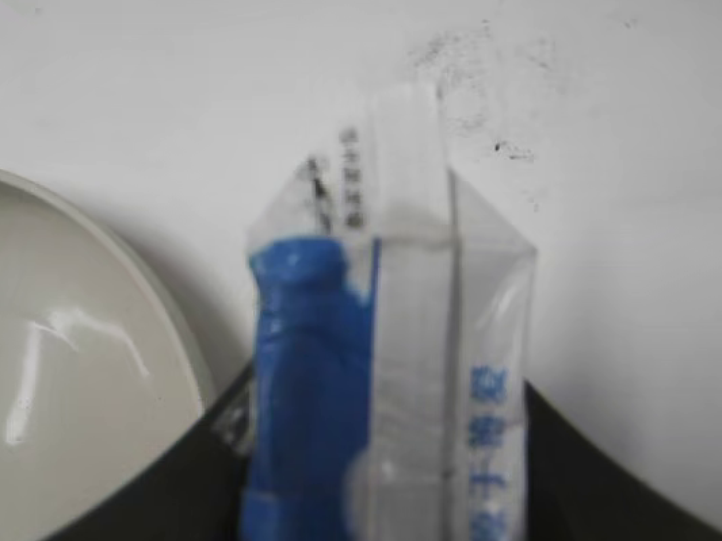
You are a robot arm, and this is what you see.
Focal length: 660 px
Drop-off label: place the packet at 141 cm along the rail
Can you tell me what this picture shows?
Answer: A blurry close-up shows a white and clear packet with blue printing held between dark gripper fingers, with part of a round, pale, glossy object at the left.
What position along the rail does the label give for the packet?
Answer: 141 cm
Say the depth of the point seen at (29,369). Answer in cm.
Answer: 19.8cm
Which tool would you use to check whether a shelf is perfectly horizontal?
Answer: A spirit level
What depth does the camera see the point at (182,53) at? Answer in cm.
Answer: 20.0cm
Depth to the point at (342,73), please. Answer in cm.
Answer: 18.5cm
Not the pixel distance, the real one: how far is the point at (650,96) from the point at (557,226)? Answer in cm.
Answer: 3.9cm
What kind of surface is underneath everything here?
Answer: It's a plain white surface with some dark smudges.
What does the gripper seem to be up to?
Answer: Holding or moving a small packet
